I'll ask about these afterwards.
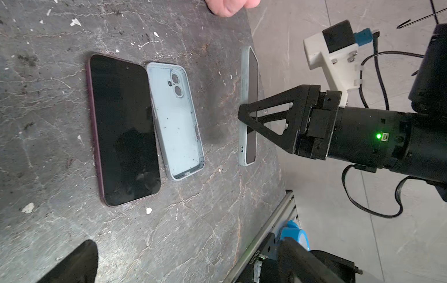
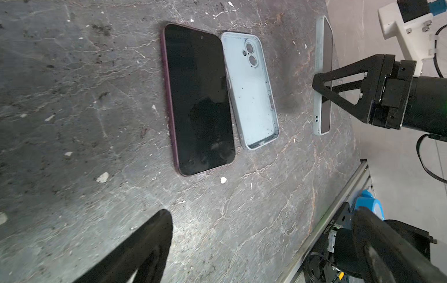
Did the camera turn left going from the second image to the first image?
No
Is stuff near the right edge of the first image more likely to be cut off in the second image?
Yes
